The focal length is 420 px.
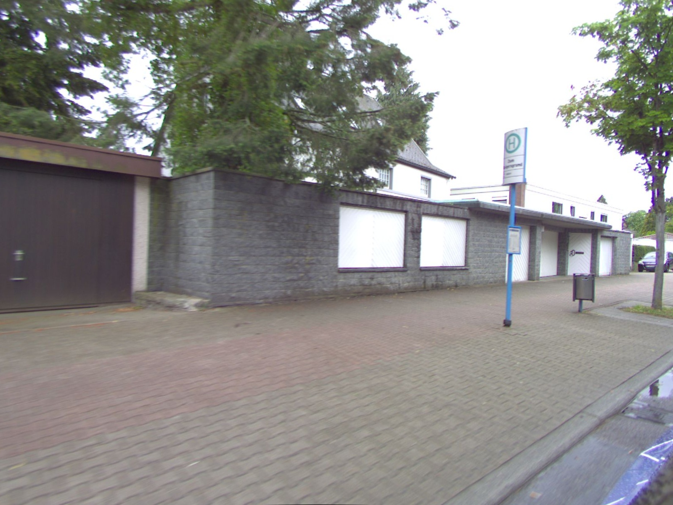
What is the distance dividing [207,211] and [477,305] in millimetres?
6079

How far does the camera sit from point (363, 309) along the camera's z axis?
8048 millimetres

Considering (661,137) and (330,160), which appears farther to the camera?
(661,137)

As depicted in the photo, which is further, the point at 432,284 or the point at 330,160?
the point at 432,284

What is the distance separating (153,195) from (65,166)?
5.22 ft

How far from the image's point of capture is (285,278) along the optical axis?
8.28m

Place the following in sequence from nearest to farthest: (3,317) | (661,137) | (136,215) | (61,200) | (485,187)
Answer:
(3,317) < (61,200) < (136,215) < (661,137) < (485,187)

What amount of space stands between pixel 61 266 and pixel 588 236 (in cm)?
2220

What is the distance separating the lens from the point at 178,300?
707 cm

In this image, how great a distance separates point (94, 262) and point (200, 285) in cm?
207

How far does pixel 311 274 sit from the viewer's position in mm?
8756

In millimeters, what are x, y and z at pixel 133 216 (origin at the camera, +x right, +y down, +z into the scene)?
(-3993, -676, 8035)

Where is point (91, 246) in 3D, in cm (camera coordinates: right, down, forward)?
(-451, -11, 749)

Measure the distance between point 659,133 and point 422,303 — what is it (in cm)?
694

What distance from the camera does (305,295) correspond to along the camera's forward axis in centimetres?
863

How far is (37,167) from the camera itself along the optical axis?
6.88 metres

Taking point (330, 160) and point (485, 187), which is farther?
point (485, 187)

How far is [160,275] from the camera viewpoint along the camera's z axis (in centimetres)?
844

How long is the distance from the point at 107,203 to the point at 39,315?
221 cm

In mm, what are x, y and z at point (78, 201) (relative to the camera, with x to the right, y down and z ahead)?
(-4658, -885, 7335)

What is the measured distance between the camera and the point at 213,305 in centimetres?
725

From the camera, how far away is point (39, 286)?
699cm

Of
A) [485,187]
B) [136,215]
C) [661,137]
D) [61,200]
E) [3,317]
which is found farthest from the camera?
[485,187]
